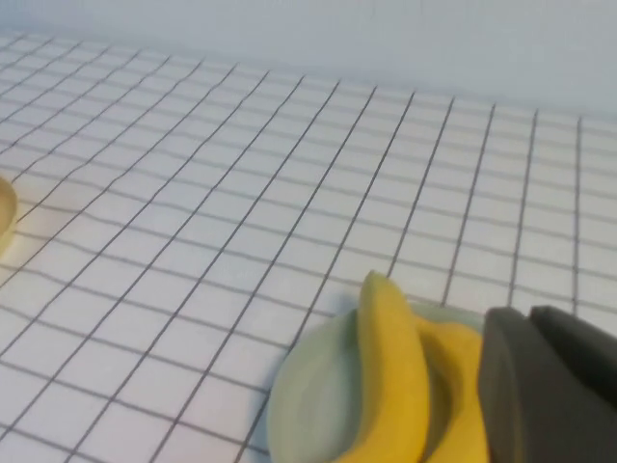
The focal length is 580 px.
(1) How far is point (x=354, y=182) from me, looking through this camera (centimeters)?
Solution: 59.9 cm
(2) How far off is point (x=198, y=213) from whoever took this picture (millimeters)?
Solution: 556 mm
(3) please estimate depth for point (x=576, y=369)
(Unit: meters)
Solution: 0.091 m
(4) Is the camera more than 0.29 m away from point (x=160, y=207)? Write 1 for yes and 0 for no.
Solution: 1
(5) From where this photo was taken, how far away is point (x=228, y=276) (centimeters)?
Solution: 49.8 cm
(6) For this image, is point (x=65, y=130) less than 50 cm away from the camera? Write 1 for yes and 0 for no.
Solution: 0
